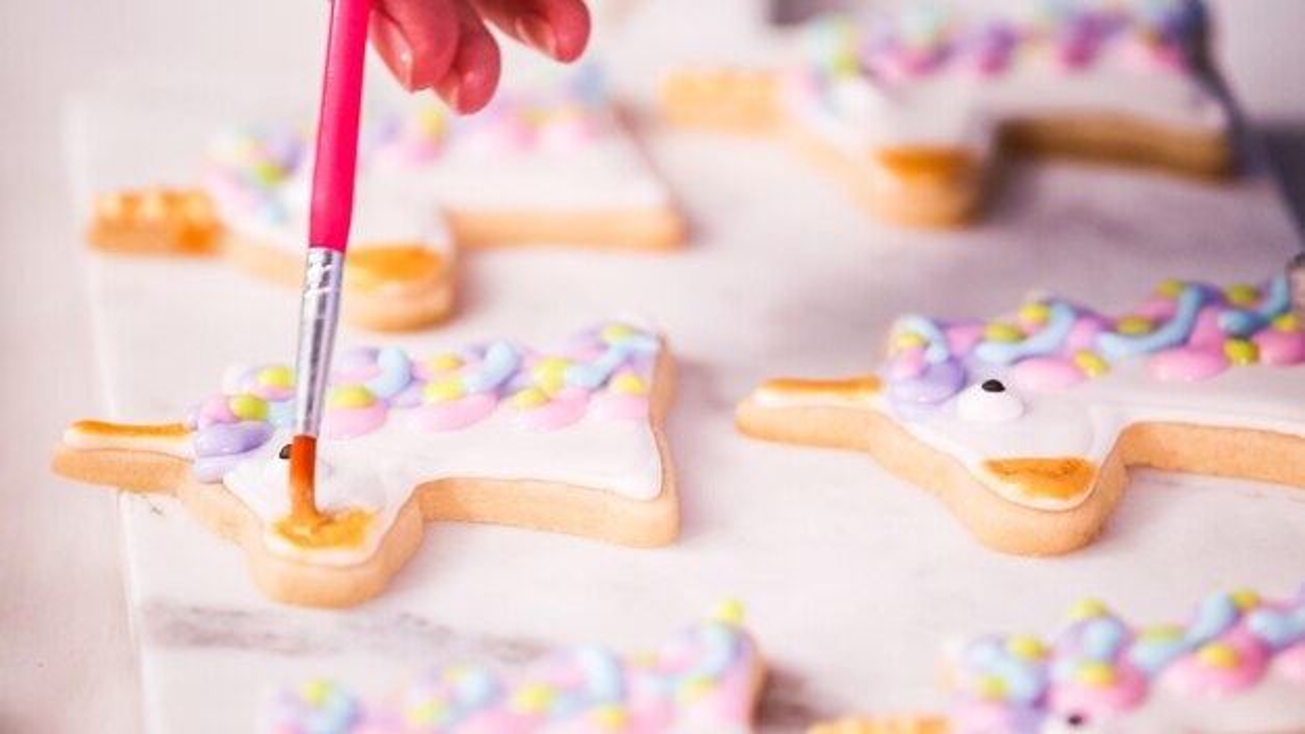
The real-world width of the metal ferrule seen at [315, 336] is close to 6 mm.
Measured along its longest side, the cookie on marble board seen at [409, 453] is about 100 mm.
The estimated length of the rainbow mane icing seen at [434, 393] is 81 mm.
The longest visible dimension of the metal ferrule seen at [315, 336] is 30 mm.
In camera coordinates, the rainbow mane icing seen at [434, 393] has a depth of 535 mm.
